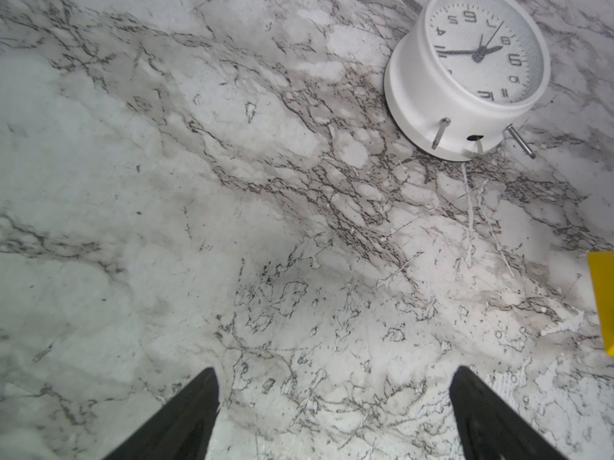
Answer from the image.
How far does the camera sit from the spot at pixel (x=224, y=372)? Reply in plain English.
I'd say 0.163 metres.
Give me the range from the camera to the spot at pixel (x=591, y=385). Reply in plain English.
0.178 metres.
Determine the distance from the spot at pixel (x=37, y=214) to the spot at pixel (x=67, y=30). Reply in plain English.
roughly 0.125 metres
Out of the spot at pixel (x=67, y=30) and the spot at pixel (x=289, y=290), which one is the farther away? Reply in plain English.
My answer is the spot at pixel (x=67, y=30).
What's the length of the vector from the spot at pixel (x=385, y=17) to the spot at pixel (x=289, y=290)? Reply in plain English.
It's about 0.244 metres.
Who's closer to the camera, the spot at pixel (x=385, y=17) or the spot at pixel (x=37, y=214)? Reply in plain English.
The spot at pixel (x=37, y=214) is nearer.
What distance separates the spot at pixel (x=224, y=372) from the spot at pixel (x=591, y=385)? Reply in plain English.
0.277 metres or so.
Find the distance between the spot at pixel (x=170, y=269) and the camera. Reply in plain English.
I'd say 0.173 metres.
